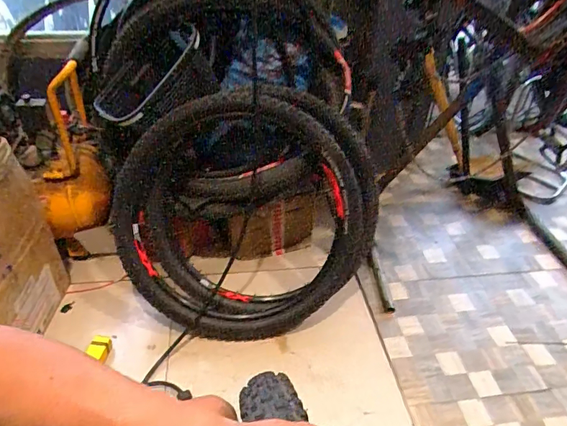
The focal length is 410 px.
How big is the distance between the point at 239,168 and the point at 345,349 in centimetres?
59.7

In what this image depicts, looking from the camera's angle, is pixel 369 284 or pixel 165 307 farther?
pixel 369 284

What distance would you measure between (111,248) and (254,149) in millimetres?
559

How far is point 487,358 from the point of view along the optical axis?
3.828 ft

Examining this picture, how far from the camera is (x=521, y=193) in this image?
1.719 meters

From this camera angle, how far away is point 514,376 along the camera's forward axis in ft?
3.696

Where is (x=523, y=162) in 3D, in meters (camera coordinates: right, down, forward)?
(1.043, -0.217, 1.791)

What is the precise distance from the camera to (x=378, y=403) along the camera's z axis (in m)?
1.044

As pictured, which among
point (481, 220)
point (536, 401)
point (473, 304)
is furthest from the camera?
point (481, 220)

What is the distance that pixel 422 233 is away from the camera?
153.6 centimetres

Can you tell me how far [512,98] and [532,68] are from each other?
139 mm

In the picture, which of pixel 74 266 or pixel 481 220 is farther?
pixel 481 220

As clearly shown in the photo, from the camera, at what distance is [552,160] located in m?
1.009

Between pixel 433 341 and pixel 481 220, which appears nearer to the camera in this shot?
pixel 433 341

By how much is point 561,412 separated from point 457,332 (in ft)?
0.998

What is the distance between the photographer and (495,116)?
1905 millimetres

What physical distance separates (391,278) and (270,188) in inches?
20.13

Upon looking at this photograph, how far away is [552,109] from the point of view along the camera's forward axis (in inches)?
74.94

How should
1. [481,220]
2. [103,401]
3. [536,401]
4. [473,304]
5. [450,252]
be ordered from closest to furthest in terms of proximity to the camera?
1. [103,401]
2. [536,401]
3. [473,304]
4. [450,252]
5. [481,220]

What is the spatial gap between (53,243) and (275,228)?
0.690 meters

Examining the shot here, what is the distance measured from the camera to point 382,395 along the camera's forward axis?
1.064m

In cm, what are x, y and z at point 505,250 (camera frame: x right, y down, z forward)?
(81.9, 13.9, 152.0)

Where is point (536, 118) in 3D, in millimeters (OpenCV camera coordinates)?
(1175, -439, 1914)
